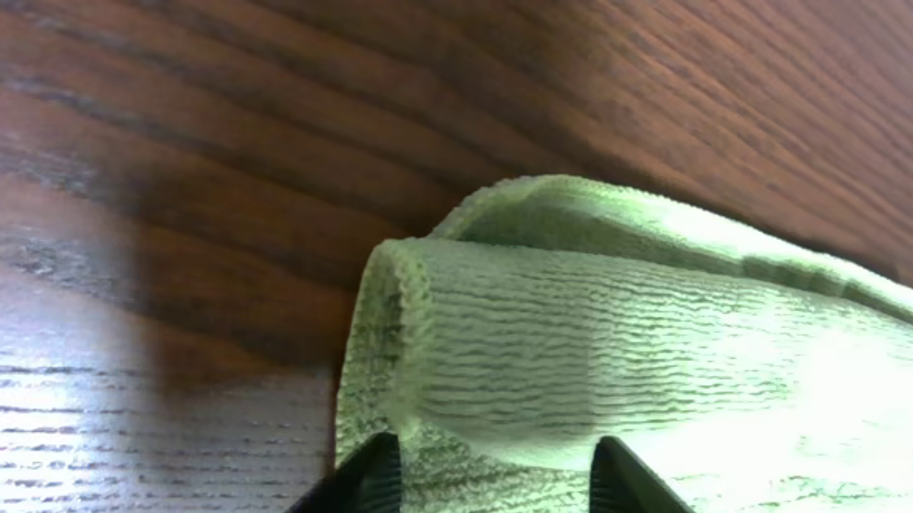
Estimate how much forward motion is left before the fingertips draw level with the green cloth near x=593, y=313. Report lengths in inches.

approximately 0.8 inches

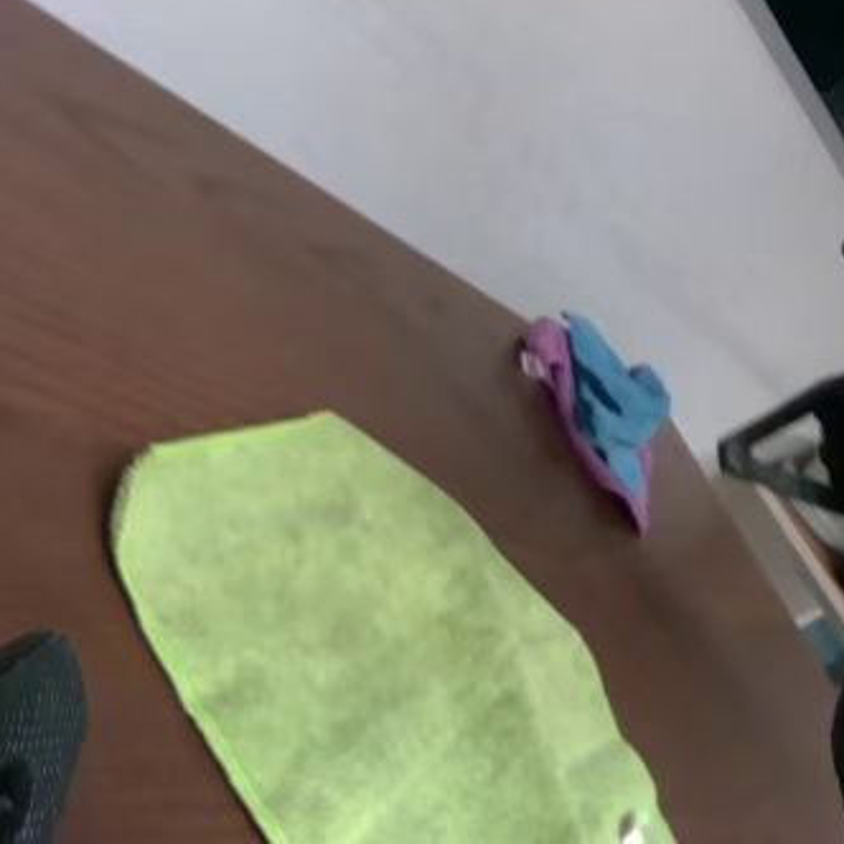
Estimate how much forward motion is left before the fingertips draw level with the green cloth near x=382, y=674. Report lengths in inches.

approximately 7.9 inches

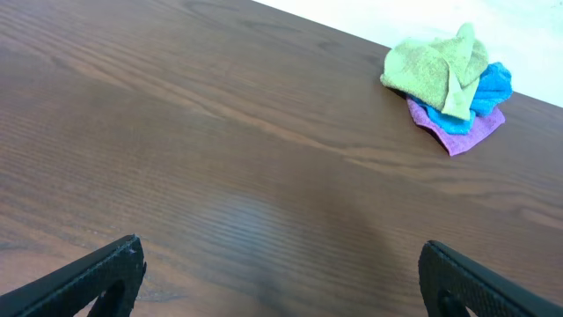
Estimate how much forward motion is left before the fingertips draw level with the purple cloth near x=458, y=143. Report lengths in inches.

approximately 11.4 inches

